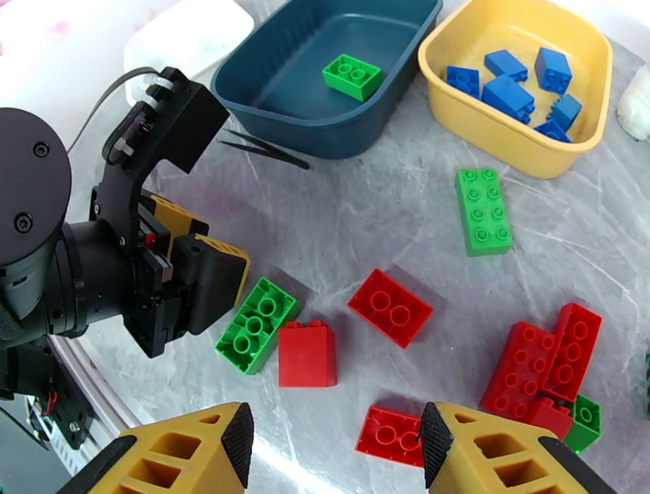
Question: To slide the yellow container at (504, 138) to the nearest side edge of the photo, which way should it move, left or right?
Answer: right

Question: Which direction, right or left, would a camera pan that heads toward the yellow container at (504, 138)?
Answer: right

